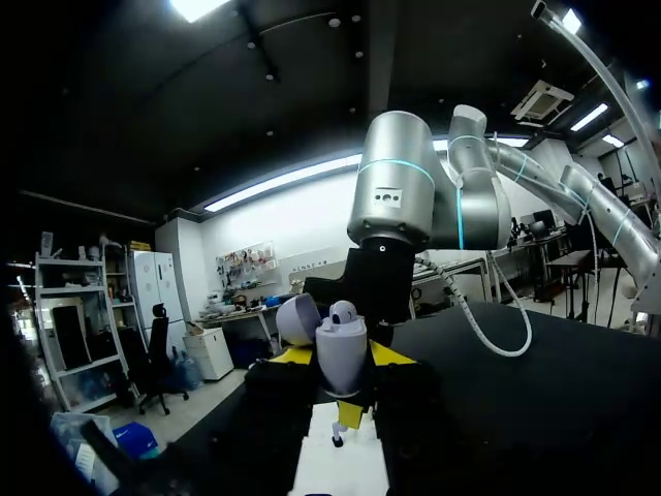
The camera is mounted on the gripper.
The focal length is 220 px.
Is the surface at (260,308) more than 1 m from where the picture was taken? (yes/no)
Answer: yes
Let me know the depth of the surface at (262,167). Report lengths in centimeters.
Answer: about 304.3 cm
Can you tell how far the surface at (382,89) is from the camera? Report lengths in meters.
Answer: about 1.989 m
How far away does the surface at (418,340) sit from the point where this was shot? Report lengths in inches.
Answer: about 18.7 in
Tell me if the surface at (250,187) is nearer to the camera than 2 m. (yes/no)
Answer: no
